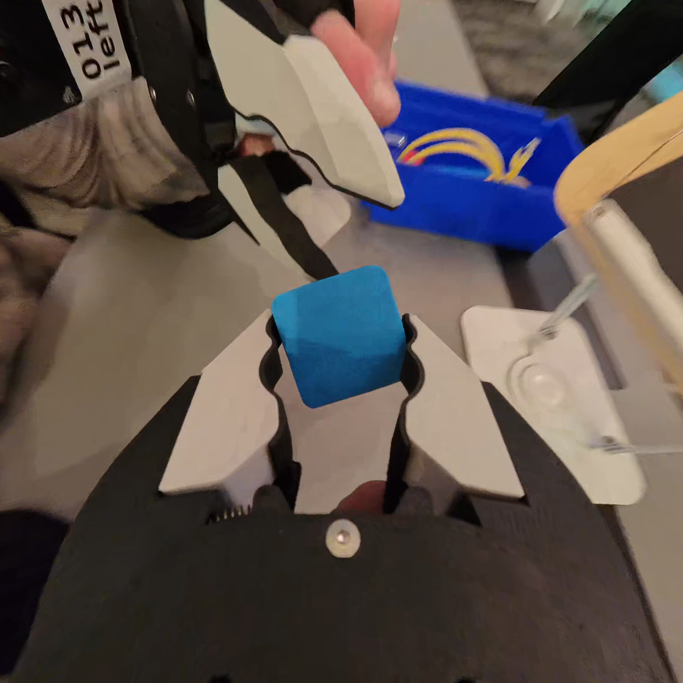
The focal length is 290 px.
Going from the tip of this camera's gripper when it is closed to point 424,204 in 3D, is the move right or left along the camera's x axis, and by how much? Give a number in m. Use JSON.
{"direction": "right", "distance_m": 0.113}

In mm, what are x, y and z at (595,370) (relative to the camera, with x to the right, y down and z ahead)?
(320, 37, 361)

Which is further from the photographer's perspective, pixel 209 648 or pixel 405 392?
pixel 405 392

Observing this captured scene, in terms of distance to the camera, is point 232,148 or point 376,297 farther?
point 232,148

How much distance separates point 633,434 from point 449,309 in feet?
0.82

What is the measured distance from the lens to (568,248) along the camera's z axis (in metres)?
0.47

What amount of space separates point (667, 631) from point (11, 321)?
2.155 feet

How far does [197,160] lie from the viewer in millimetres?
160

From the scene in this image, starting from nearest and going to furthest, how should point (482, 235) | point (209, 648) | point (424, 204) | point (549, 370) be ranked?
point (209, 648) < point (549, 370) < point (424, 204) < point (482, 235)

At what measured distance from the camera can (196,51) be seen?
0.11 m

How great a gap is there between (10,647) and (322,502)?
0.727 ft

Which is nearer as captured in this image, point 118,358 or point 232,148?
point 232,148

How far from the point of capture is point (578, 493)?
0.06 metres

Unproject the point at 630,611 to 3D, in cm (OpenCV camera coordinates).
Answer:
(4.5, 4.2, 4.5)

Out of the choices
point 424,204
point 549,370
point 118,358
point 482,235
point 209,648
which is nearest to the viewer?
point 209,648

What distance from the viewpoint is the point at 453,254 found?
431 millimetres

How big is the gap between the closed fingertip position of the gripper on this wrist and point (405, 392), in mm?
198

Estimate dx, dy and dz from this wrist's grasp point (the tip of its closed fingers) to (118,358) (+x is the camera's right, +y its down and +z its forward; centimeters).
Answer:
(-23.2, 3.3, 14.6)

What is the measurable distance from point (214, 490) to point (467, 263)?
447mm

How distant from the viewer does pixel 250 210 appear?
5.86 inches

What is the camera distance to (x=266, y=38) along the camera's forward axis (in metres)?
0.09

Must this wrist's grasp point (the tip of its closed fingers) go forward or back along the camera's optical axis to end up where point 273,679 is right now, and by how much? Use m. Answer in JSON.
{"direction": "back", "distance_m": 0.116}

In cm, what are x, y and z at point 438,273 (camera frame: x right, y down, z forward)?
(13.9, -9.8, 41.0)

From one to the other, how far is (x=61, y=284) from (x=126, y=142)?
0.18 m

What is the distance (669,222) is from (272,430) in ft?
0.97

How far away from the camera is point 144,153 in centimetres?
27.7

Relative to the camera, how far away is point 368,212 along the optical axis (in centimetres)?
45.1
